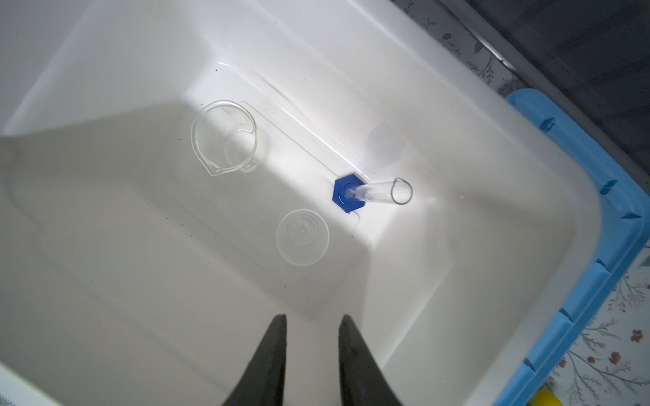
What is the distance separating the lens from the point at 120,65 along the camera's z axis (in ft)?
0.598

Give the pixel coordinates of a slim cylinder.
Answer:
(366, 192)

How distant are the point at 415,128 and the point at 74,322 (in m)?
0.235

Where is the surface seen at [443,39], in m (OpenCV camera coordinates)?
(0.161, -0.184, 0.280)

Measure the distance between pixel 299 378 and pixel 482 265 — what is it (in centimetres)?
17.3

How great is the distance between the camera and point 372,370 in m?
0.065

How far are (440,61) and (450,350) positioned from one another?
0.478 ft

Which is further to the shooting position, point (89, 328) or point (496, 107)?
point (89, 328)

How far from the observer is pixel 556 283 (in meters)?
0.112

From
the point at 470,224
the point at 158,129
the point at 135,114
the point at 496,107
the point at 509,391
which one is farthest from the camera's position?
the point at 509,391

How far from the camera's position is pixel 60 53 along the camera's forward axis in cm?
14.8

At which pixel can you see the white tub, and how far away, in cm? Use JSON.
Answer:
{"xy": [105, 52], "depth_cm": 16.9}

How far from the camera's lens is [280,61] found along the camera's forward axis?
191 millimetres

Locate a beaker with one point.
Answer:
(225, 137)

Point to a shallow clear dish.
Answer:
[302,237]

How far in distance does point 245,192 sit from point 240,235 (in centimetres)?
4.9

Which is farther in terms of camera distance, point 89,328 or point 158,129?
point 158,129

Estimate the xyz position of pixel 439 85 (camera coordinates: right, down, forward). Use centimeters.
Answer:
(6.1, -5.1, 11.0)

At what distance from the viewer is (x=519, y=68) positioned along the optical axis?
11.65 inches

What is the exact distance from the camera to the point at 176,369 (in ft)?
0.496

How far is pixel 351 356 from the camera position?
0.071 metres
